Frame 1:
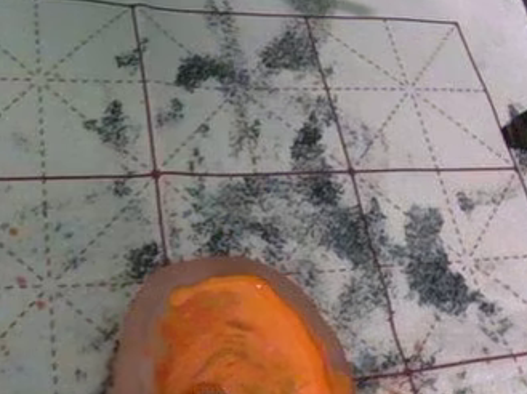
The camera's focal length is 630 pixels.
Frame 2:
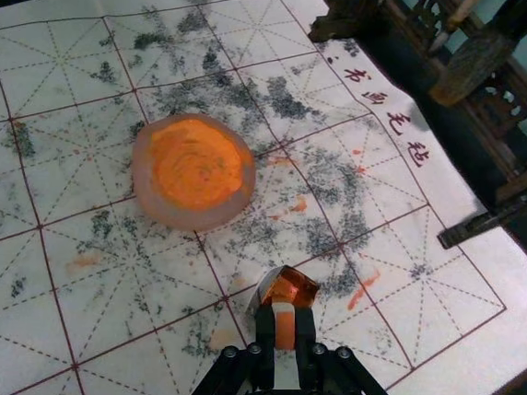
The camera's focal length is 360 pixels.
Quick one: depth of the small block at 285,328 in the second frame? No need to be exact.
0.15 m.
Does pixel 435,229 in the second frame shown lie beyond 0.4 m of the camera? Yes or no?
No.
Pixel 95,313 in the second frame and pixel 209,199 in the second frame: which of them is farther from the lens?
Pixel 209,199 in the second frame.
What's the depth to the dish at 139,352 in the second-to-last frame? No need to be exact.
0.23 m.
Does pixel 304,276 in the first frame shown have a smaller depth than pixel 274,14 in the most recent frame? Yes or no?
Yes.
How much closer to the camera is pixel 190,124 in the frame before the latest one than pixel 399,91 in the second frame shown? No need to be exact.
0.07 m.
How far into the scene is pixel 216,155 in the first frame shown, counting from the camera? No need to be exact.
0.30 m.
